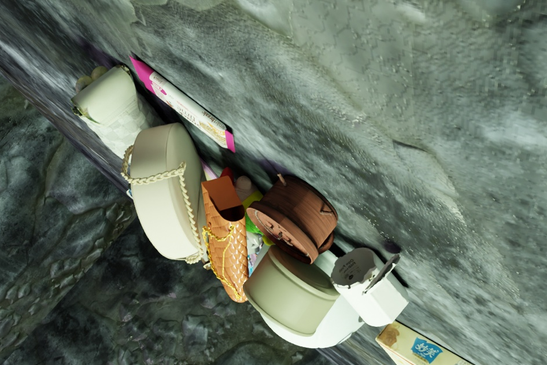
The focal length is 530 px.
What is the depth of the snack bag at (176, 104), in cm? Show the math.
Opposite edges: (132, 64), (234, 144)
True span ~ 19.1 cm
Span in the image = sqrt((234 - 132)**2 + (144 - 64)**2) = 130 px
Distance = focal length * true span / span in the image = 530 * 19.1 / 130 = 77.9 cm
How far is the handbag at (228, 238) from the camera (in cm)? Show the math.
Opposite edges: (222, 175), (231, 299)
True span ~ 19.2 cm
Span in the image = sqrt((231 - 222)**2 + (299 - 175)**2) = 124 px
Distance = focal length * true span / span in the image = 530 * 19.2 / 124 = 82.1 cm
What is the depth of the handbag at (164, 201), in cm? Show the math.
Opposite edges: (146, 128), (196, 260)
True span ~ 23.6 cm
Span in the image = sqrt((196 - 146)**2 + (260 - 128)**2) = 141 px
Distance = focal length * true span / span in the image = 530 * 23.6 / 141 = 88.7 cm
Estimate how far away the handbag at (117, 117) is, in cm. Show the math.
Opposite edges: (78, 79), (133, 144)
True span ~ 14.9 cm
Span in the image = sqrt((133 - 78)**2 + (144 - 79)**2) = 85 px
Distance = focal length * true span / span in the image = 530 * 14.9 / 85 = 92.9 cm
